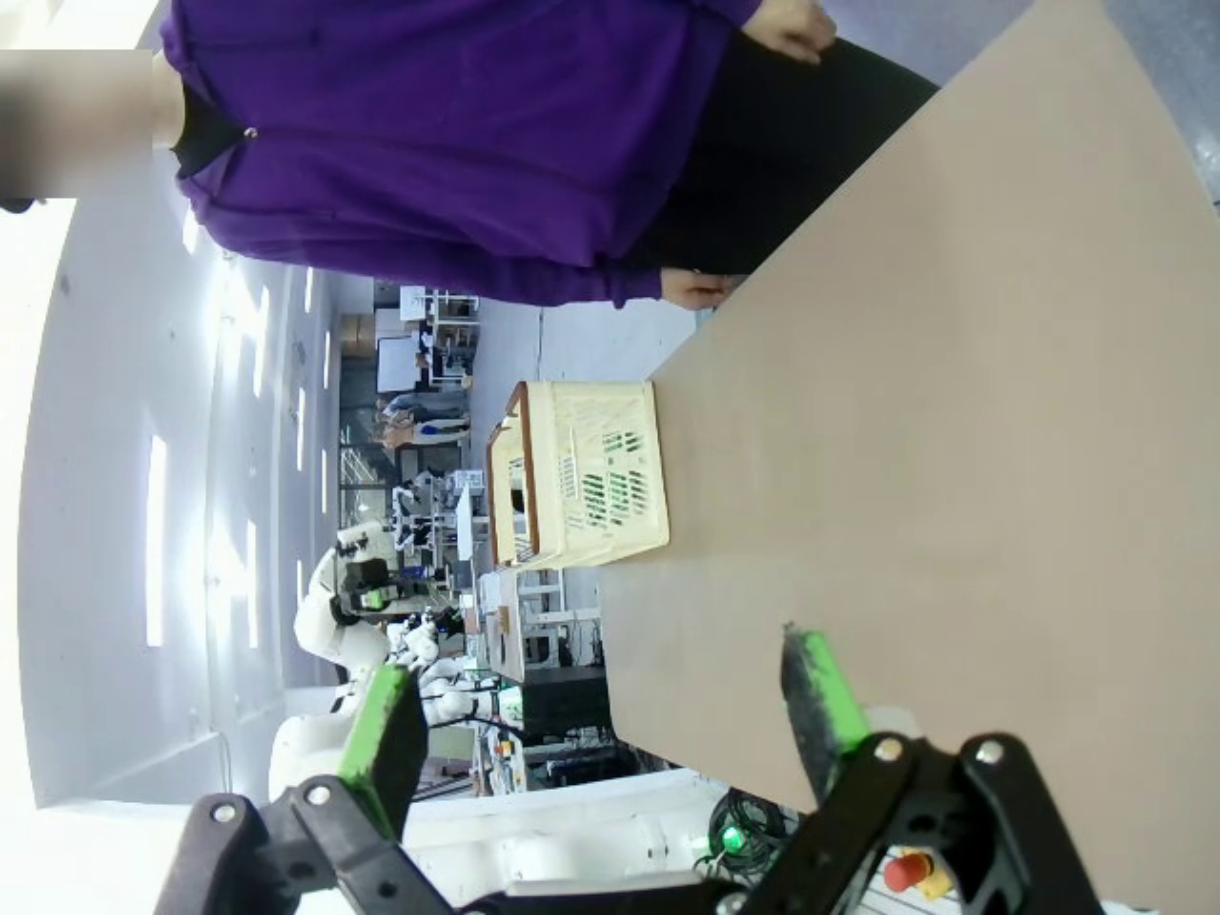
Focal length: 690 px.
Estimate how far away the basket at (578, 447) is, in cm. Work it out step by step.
Real span ≈ 23.1 cm
Opposite edges: (573, 383), (580, 564)
Span in pixels = √((580 - 573)² + (564 - 383)²) = 181 px
Distance = focal length · real span / span in pixels = 690 · 23.1 / 181 = 88.1 cm
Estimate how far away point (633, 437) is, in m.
0.91
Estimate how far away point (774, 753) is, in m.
0.69
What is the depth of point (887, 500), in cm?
51.0
